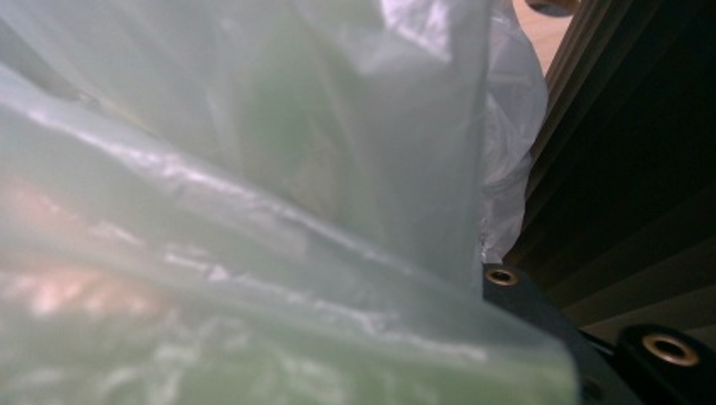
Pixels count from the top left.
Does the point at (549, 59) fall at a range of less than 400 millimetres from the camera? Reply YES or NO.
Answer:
YES
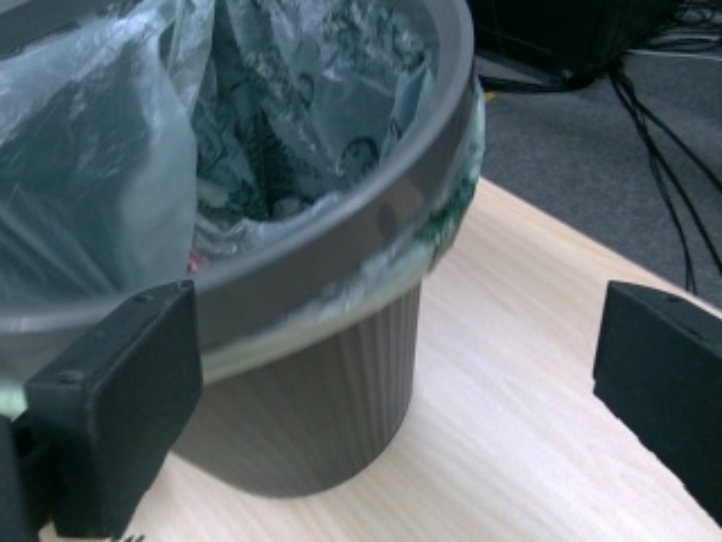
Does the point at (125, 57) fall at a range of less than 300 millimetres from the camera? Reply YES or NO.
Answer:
YES
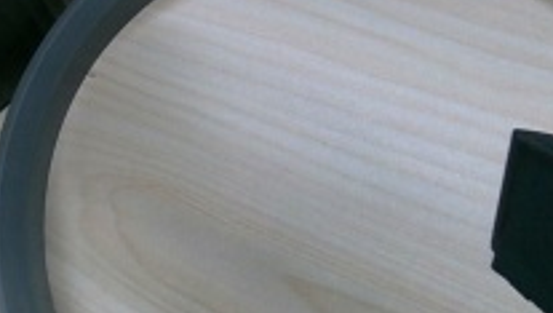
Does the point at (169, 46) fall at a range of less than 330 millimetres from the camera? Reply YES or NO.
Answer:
YES
